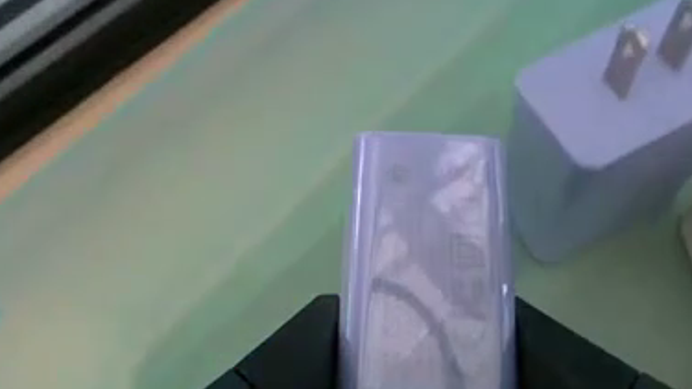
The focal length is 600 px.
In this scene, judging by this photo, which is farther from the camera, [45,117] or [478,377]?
[45,117]

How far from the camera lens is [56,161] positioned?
0.196 meters

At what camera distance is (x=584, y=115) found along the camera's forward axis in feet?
0.382

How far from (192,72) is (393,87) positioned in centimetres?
6.8

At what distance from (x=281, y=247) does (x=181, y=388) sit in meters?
0.046

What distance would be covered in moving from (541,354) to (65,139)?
17.4cm

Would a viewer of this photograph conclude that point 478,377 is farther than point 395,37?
No

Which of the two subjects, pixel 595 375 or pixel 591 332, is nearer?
pixel 595 375

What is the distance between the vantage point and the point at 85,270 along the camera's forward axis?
0.582 feet

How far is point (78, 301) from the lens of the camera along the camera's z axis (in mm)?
173

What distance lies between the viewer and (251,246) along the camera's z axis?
0.171 meters

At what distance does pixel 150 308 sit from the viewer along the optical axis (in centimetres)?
16.8

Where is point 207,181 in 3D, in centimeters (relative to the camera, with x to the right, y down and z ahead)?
(-4.2, -0.4, 18.3)

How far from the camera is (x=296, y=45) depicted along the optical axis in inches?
7.87

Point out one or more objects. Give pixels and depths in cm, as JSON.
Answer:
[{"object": "blue-grey plug block", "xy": [630, 129], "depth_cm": 11.2}, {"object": "pale blue-grey block", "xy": [430, 270], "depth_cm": 9.1}, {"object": "tray floor", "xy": [170, 270], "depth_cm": 17.2}]

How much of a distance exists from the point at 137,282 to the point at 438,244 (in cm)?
11.1

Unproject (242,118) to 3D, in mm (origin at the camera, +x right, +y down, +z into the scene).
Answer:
(-33, -24, 191)

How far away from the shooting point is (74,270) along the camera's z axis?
178 mm
